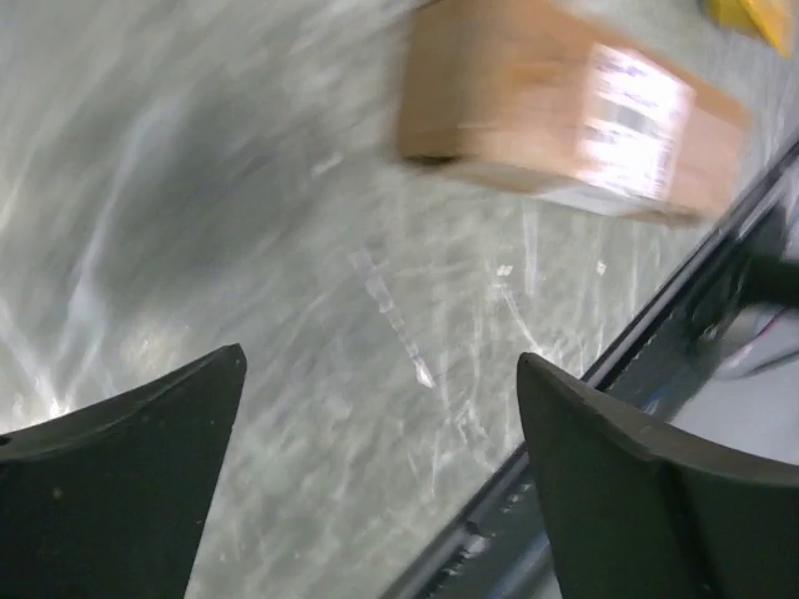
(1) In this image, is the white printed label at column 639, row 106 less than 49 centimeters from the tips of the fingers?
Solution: Yes
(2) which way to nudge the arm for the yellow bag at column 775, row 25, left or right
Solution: Right
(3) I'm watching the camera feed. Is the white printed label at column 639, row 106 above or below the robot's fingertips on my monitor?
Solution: Above
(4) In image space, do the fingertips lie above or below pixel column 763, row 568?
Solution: Above
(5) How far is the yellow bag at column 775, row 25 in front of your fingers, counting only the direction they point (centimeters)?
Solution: Roughly 31.4 centimeters
